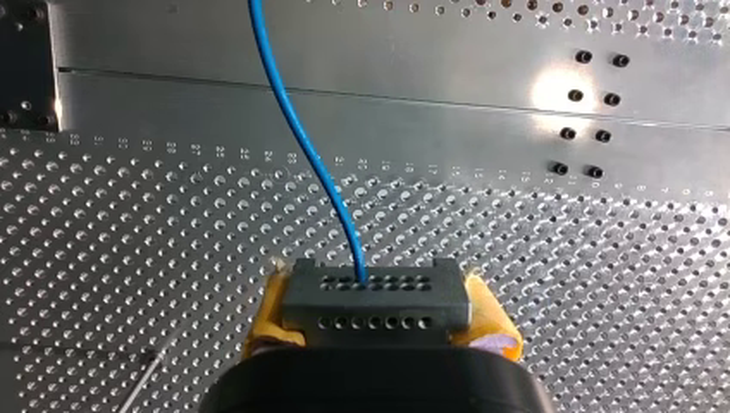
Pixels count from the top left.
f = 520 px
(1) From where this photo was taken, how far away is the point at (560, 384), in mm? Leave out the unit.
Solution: 508
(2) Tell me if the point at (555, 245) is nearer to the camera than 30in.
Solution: yes
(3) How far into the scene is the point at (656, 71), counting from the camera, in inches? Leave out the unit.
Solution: 16.4
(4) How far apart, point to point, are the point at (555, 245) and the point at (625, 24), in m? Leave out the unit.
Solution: 0.187
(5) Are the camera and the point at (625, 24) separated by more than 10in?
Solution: yes
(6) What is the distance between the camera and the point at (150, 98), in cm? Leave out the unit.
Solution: 42.1
